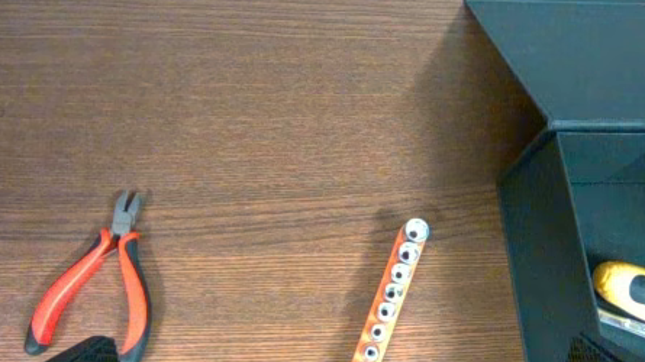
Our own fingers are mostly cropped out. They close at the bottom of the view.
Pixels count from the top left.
(1) From where this photo was taken, how far away is the red-handled pliers at (118,236)? Reply in plain English.
Solution: Looks like 29.5 cm.
(2) side-to-side offset of the red-handled pliers at (118,236) from fingertips
Reply in plain English.
Solution: My estimate is 14.4 cm to the left.
